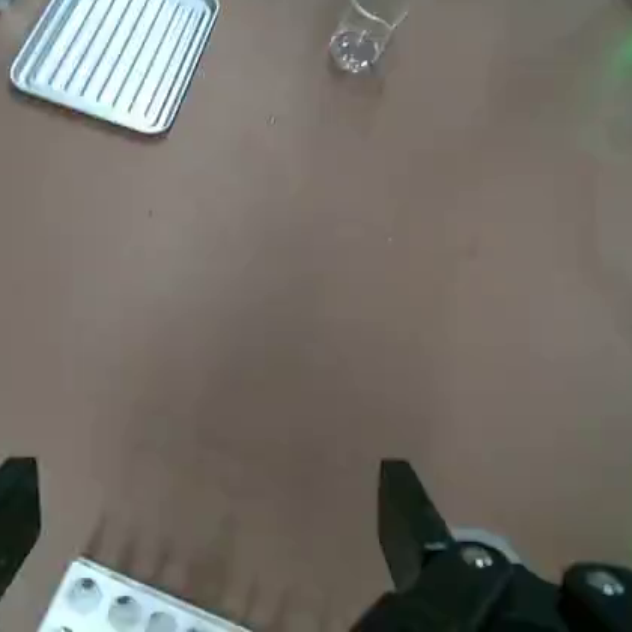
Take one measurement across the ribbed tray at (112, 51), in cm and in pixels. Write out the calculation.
True span ≈ 20.1 cm
Opposite edges: (43, 13), (194, 71)
Span in pixels = sqrt((194 - 43)^2 + (71 - 13)^2) = 162 px
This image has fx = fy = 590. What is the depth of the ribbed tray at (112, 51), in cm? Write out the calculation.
Distance from the camera = focal length * true span / span in pixels = 590 * 20.1 / 162 = 73.2 cm
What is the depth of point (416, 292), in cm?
69.0
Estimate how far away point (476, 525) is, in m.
0.597
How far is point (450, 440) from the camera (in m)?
0.628
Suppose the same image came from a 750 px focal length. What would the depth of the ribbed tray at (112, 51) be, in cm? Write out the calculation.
Distance from the camera = focal length * true span / span in pixels = 750 * 20.1 / 162 = 93.1 cm
